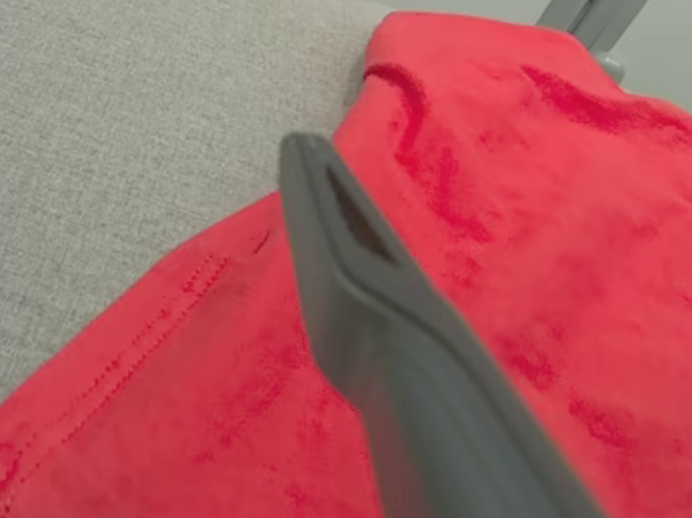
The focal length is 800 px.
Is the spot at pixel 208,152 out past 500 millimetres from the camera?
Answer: no
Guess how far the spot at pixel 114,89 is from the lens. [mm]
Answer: about 272 millimetres
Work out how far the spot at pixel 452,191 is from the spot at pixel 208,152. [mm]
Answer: about 82 millimetres
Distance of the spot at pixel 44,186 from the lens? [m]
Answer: about 0.228 metres
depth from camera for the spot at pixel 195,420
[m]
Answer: about 0.198 metres
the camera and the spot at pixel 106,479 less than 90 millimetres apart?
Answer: no
